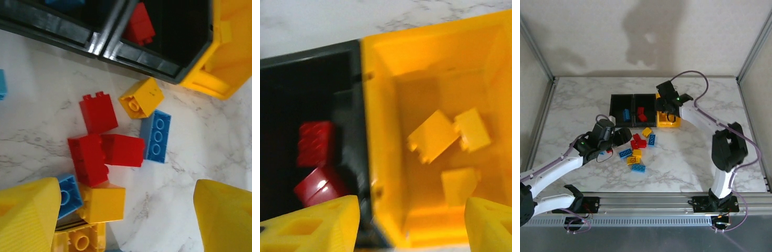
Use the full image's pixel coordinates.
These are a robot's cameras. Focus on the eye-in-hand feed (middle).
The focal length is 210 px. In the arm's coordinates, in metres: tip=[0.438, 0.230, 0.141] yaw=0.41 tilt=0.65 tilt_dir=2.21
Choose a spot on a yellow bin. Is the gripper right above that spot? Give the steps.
Yellow bin: pixel (381, 157)
Where the gripper would land: (433, 186)
Error right in the picture: about -0.032 m
Error up in the picture: about 0.026 m
Picture right, in the arm's axes = (cos(yaw), sin(yaw)) = (cos(0.41), sin(0.41)) = (0.917, 0.399)
Picture up, in the arm's axes = (-sin(yaw), cos(yaw)) = (-0.399, 0.917)
Move = error right * picture right + error up * picture up = -0.032 * (0.917, 0.399) + 0.026 * (-0.399, 0.917) = (-0.040, 0.011) m
New position = tip + move = (0.438, 0.230) + (-0.040, 0.011) = (0.398, 0.241) m
Distance to move = sqrt((-0.040)^2 + 0.011^2) = 0.041 m
Lined up (within 0.02 m)? 0.041 >= 0.02, so no
